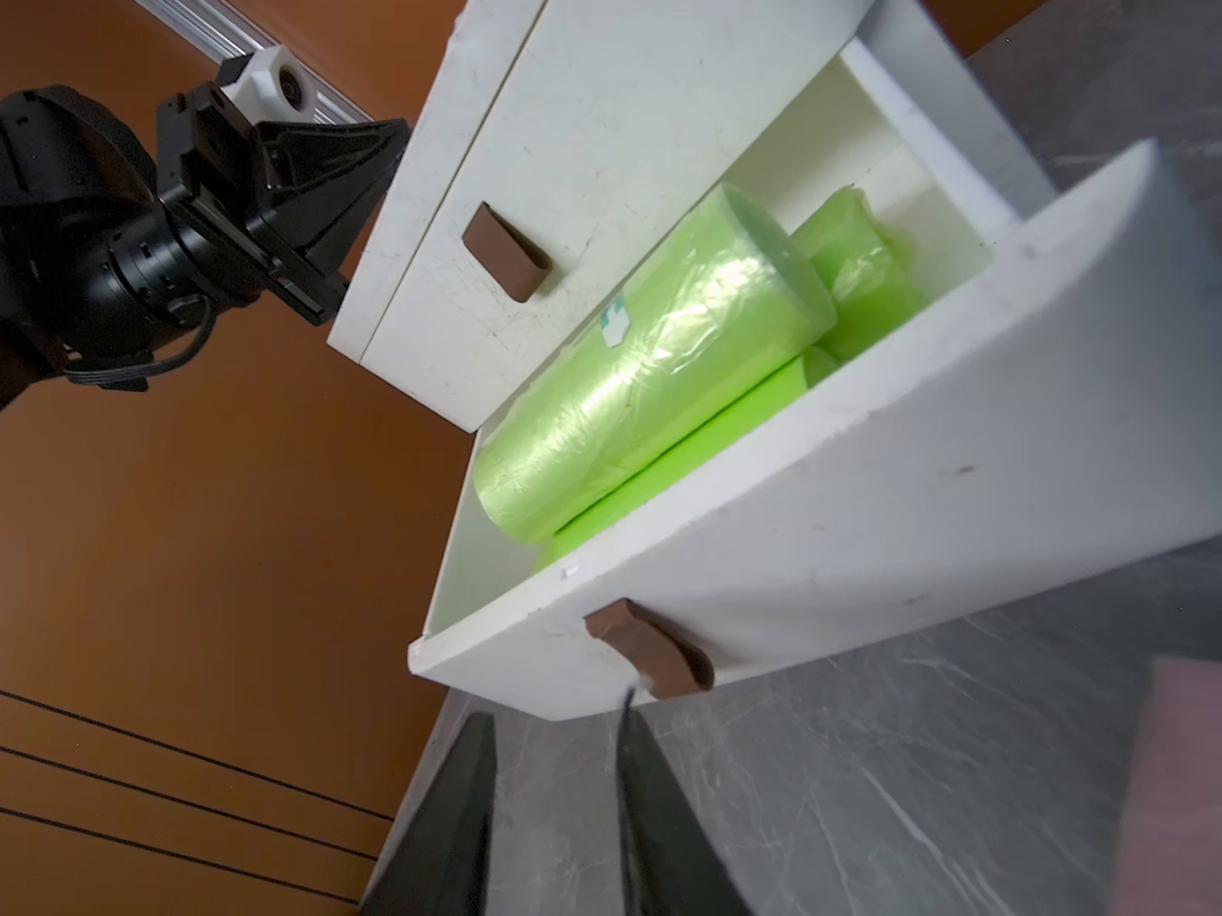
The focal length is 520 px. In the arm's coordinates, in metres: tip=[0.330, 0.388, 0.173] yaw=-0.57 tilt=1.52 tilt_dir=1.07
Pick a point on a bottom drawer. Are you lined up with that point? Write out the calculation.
Bottom drawer: pixel (1071, 424)
Where the gripper would land if lowered straight down: below the picture
Gap right in the picture: about 0.091 m
Gap up in the picture: about 0.021 m
Picture right, in the arm's axes = (cos(yaw), sin(yaw)) = (cos(-0.57), sin(-0.57)) = (0.842, -0.540)
Picture up, in the arm's axes = (-sin(yaw), cos(yaw)) = (0.540, 0.842)
Move = gap right * picture right + gap up * picture up = 0.091 * (0.842, -0.540) + 0.021 * (0.540, 0.842) = (0.088, -0.031) m
Goal = tip + move = (0.330, 0.388) + (0.088, -0.031) = (0.418, 0.357) m
Length of the move = sqrt(0.088^2 + (-0.031)^2) = 0.093 m
Lined up (within 0.02 m)? 0.093 >= 0.02, so no
